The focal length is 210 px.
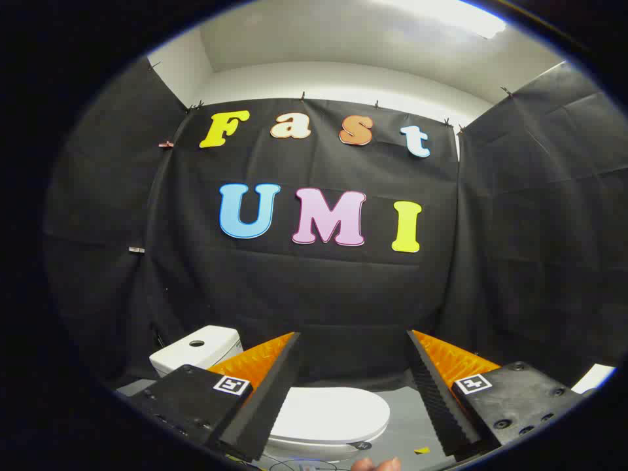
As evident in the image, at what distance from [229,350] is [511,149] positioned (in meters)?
1.54

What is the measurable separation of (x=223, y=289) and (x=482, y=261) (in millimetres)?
1289

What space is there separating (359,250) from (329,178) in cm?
44.6

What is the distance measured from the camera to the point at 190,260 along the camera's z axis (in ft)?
3.22

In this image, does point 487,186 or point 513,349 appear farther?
point 487,186

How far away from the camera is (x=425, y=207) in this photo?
104.7cm

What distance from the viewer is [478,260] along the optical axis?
0.83 metres

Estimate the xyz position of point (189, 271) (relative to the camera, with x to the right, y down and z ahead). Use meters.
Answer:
(-0.670, 0.203, 0.980)

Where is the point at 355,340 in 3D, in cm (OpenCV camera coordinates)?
(18.8, 61.2, 95.3)

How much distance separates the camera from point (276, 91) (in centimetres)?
118.7

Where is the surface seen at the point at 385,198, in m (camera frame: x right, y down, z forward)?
(0.364, -0.224, 1.051)

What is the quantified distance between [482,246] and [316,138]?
3.661ft

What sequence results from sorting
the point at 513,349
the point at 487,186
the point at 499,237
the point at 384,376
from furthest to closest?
the point at 384,376 → the point at 487,186 → the point at 499,237 → the point at 513,349

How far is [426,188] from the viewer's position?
3.480 ft

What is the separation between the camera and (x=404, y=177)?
1.07m

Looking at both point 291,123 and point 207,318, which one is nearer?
point 207,318

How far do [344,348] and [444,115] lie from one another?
190.9 cm

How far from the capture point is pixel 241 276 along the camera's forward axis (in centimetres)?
97.4

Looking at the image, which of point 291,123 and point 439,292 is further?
point 291,123

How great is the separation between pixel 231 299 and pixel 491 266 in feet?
4.15

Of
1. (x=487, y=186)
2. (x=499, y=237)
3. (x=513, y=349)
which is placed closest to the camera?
(x=513, y=349)

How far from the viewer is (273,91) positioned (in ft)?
3.90

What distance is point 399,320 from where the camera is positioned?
970mm
